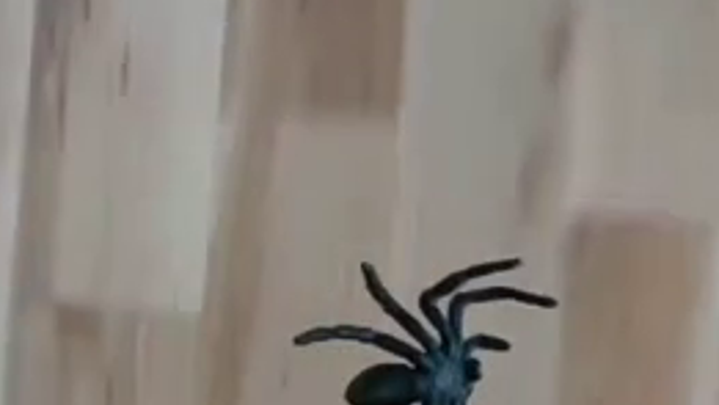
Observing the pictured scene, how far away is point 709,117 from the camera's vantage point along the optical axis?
0.771 feet

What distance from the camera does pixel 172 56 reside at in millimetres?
218

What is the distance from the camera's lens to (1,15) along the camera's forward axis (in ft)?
0.701

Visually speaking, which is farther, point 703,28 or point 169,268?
point 703,28

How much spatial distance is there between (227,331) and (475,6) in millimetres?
102

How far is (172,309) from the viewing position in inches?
8.22

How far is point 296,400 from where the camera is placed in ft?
0.687

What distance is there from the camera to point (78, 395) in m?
0.203

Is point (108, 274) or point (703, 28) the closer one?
point (108, 274)

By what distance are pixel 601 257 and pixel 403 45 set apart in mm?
72

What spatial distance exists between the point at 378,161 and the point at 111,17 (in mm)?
72

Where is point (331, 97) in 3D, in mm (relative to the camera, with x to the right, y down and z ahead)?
(-7, -25, 222)

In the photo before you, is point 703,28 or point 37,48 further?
point 703,28

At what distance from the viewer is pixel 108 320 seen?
0.206m

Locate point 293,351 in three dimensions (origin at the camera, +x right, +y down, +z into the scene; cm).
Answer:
(-1.6, 3.6, 21.1)

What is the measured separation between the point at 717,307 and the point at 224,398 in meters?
0.127

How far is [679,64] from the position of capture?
0.774 ft
